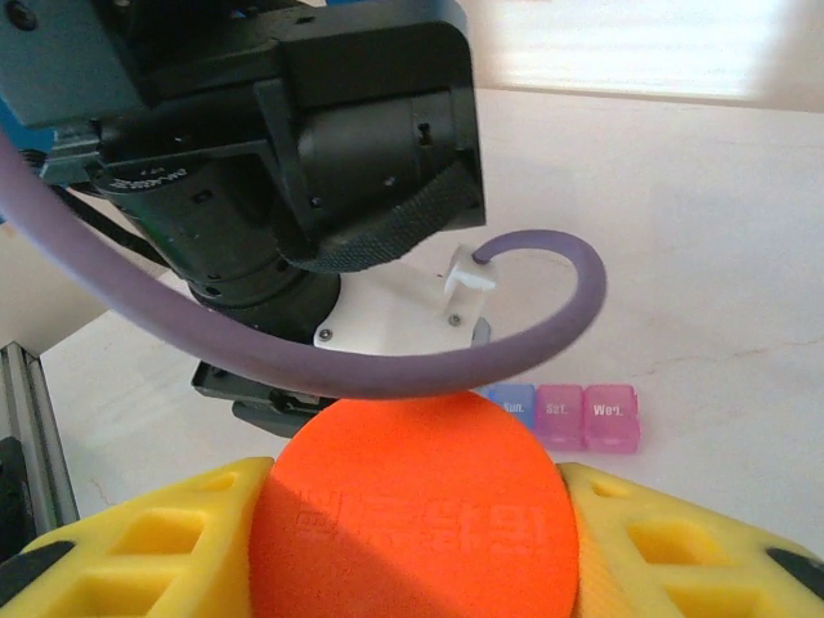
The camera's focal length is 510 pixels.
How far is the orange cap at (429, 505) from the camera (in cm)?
7.7
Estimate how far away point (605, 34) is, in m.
0.601
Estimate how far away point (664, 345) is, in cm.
33.7
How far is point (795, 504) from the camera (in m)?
0.246
